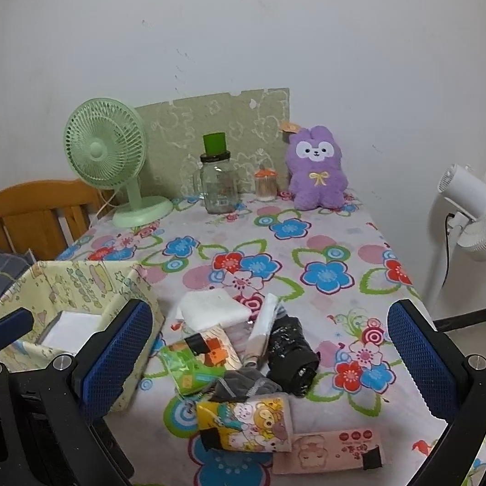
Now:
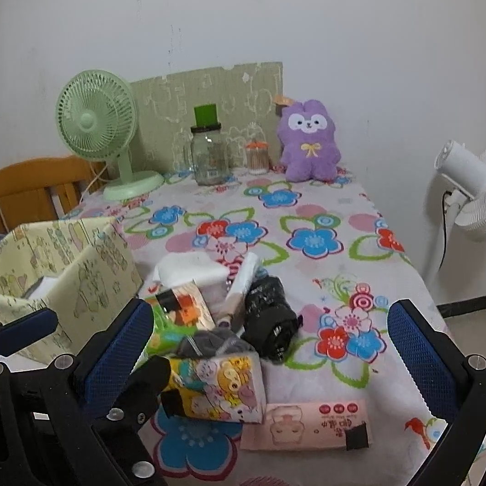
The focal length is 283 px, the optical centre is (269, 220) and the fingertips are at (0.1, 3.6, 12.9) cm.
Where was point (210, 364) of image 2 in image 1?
[247, 406]
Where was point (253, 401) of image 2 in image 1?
[284, 435]
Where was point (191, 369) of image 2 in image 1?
[229, 411]
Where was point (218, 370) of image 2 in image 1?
[254, 412]
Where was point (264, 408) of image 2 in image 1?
[292, 439]
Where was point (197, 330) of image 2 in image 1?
[226, 371]
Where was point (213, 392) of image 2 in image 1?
[249, 429]
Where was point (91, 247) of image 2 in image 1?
[119, 295]
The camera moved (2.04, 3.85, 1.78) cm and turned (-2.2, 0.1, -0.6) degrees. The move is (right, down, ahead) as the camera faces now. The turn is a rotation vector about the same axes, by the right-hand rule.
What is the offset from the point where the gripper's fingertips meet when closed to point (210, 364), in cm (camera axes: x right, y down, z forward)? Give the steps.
In image 1: (247, 406)
Lens distortion: noticeable, but triangulation still works here
Without the rotation = (247, 406) rotated by (2.2, -0.1, 0.6) degrees = (245, 391)
Disparity in x = 245 - 210 = 35 px
Pixels from centre = 245 - 269 = -24 px
Depth = (focal length * move right - pixels from centre * move ahead) / disparity = (283 * 2.04 - (-24) * 1.78) / 35 = (577.32 - (-42.72)) / 35 = 620.04 / 35 = 17.7 cm
Right of the camera ~ -4.1 cm
Down from the camera ~ 10.1 cm
From the fingertips = (right, down, depth) - fingertips = (-4.1, 10.1, 17.7) - (0.1, 3.6, 12.9) = (-4.2, 6.5, 4.8) cm
If I closed now, would that point be between the fingertips? no
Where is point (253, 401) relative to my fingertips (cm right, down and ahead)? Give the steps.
In image 1: (284, 435)
Lens distortion: too large to triangulate
Depth by eye ~ 16.1 cm
Right of the camera ~ -1.1 cm
Down from the camera ~ 12.1 cm
From the fingertips = (right, down, depth) - fingertips = (-1.1, 12.1, 16.1) - (0.1, 3.6, 12.9) = (-1.2, 8.5, 3.2) cm
If I closed now, would that point be between the fingertips? no
